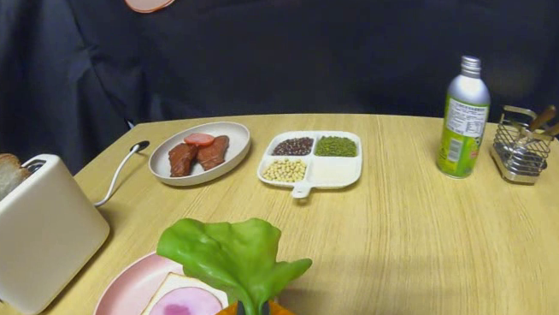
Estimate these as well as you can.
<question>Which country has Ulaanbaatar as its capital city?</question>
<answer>Ulaanbaatar is the capital city of Mongolia.</answer>
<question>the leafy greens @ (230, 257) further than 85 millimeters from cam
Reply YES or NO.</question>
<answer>YES</answer>
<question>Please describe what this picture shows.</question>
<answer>The picture shows a green lettuce leaf held above a pink plate of bread topped with a round pink slice, on a wooden table with a toaster, dishes of food, a bottle and a wire basket before a dark cloth.</answer>
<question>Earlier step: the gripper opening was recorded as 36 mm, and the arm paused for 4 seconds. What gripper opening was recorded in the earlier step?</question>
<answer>36 mm</answer>
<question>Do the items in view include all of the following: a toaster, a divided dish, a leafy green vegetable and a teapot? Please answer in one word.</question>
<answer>No</answer>
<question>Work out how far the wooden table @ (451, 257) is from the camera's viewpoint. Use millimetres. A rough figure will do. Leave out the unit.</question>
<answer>247</answer>
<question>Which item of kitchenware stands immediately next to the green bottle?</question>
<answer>A small metal wire basket stands next to the green bottle.</answer>
